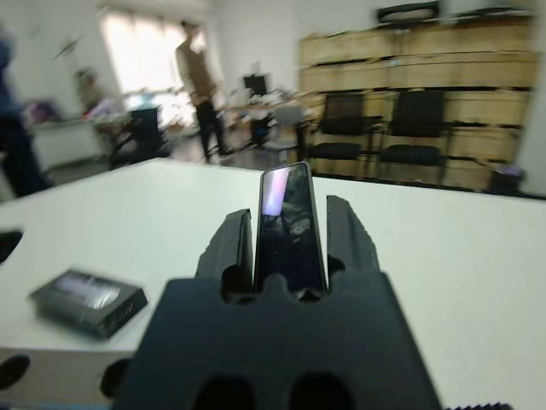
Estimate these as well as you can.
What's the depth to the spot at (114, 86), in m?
3.535 meters
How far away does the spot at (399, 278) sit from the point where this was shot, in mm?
301 millimeters
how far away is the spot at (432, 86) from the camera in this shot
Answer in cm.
214.6 centimeters
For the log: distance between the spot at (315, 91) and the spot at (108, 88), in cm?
286.7 centimeters
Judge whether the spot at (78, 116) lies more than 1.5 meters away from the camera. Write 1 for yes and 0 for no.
1
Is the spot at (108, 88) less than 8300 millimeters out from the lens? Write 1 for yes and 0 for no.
1
